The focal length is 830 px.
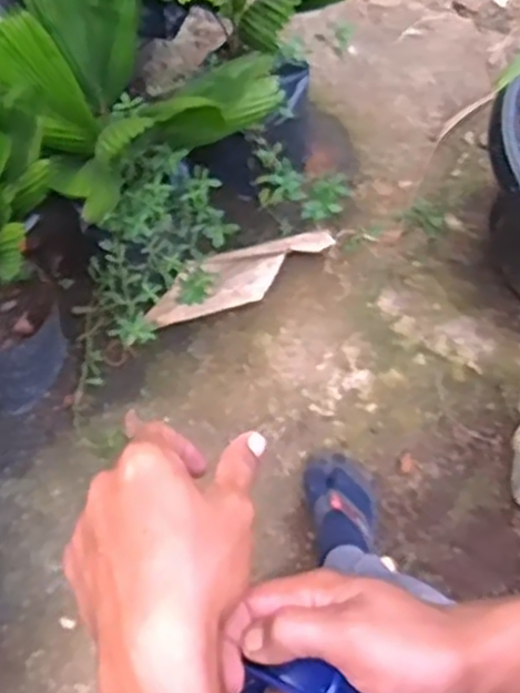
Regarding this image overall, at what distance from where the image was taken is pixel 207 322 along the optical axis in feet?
4.88

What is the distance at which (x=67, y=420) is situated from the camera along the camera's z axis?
1.42m

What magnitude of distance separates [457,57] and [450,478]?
0.89 metres

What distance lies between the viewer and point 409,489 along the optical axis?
1.39 meters

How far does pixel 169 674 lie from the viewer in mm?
319

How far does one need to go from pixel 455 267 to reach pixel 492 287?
74 mm

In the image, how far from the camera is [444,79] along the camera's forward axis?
1.73m

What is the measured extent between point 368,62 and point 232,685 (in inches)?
61.92

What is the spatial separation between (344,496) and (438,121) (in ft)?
2.61

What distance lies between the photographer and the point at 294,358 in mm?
1471

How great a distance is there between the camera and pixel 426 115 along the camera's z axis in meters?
1.69

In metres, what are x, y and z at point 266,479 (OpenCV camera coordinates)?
(0.006, 0.220, 1.388)

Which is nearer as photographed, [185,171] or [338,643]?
[338,643]

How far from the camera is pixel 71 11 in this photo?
1.15 meters

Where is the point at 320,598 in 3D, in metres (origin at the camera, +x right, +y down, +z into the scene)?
(0.026, 0.113, 0.382)

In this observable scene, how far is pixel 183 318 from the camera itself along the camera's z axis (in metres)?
1.45

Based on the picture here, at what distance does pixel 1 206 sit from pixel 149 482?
72.3 cm

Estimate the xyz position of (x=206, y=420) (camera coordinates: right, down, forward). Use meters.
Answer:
(-0.097, 0.128, 1.440)

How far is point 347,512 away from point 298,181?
562 millimetres
